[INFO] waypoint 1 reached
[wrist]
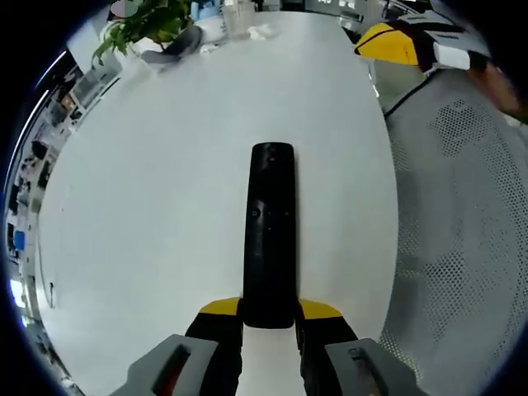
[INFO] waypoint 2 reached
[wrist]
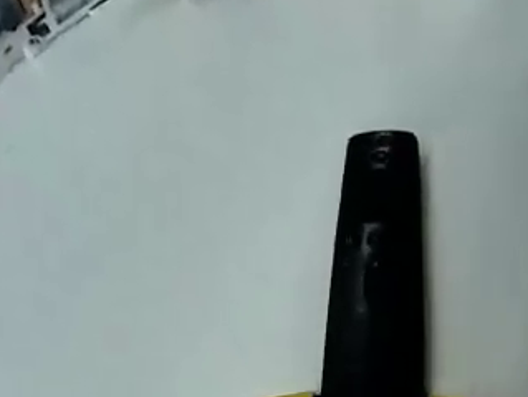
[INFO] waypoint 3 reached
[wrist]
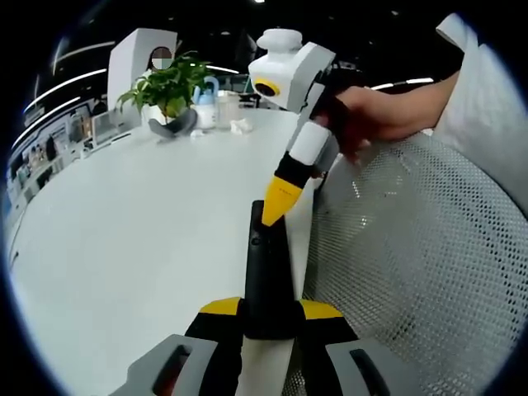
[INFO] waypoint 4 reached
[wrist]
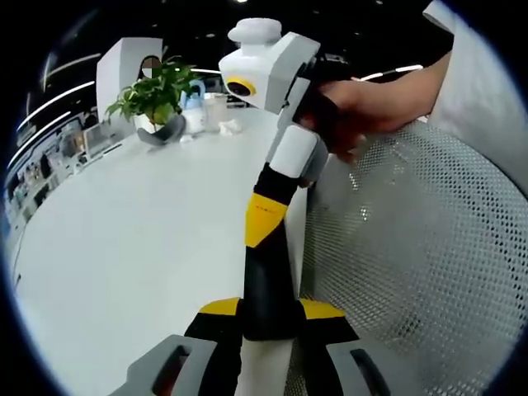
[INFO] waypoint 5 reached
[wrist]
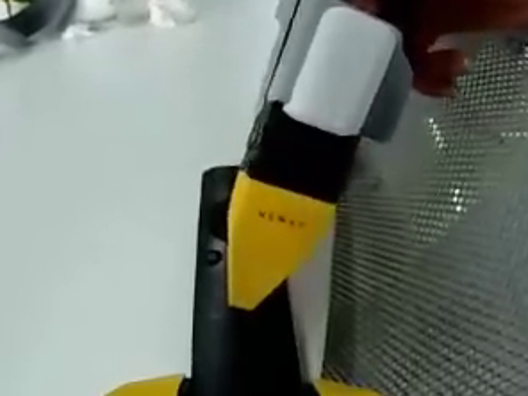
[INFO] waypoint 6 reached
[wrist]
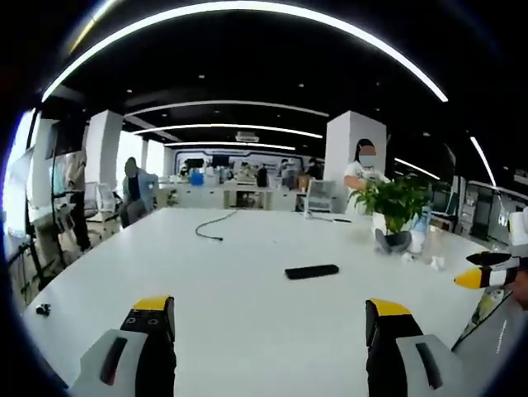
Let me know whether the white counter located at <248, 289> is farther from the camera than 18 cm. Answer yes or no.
Yes.
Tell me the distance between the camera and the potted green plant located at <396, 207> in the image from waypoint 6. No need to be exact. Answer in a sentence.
From the look of it, the potted green plant located at <396, 207> in the image from waypoint 6 is 60 cm from the camera.
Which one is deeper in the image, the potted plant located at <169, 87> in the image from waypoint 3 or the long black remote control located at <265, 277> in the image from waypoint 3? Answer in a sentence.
Given the long black remote control located at <265, 277> in the image from waypoint 3 and the potted plant located at <169, 87> in the image from waypoint 3, the farther one from the lens is the potted plant.
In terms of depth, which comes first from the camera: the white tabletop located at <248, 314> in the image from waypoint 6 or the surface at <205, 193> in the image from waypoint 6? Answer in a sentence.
Comparing the white tabletop located at <248, 314> in the image from waypoint 6 and the surface at <205, 193> in the image from waypoint 6, the smaller distance from the camera belongs to the white tabletop located at <248, 314> in the image from waypoint 6.
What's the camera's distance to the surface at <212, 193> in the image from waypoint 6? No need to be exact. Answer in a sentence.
The z-distance from the camera to the surface at <212, 193> in the image from waypoint 6 is 273 cm.
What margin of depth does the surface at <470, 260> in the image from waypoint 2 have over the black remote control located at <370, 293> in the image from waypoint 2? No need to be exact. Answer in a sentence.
The extra depth of the surface at <470, 260> in the image from waypoint 2 over the black remote control located at <370, 293> in the image from waypoint 2 is 2 cm.
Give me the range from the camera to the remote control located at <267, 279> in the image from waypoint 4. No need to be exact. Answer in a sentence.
Measured from the camera, the remote control located at <267, 279> in the image from waypoint 4 is 12 cm away.
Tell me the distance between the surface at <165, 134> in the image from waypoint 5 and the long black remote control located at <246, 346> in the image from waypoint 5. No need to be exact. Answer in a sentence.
The estimated distance from the long black remote control located at <246, 346> in the image from waypoint 5 to the surface at <165, 134> in the image from waypoint 5 is 18 cm.
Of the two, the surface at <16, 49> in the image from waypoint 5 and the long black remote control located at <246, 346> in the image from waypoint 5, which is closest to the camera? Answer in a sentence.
Weighing the surface at <16, 49> in the image from waypoint 5 against the long black remote control located at <246, 346> in the image from waypoint 5 for camera distance, the nearer is the long black remote control located at <246, 346> in the image from waypoint 5.
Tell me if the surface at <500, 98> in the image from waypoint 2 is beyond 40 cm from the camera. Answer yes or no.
No.
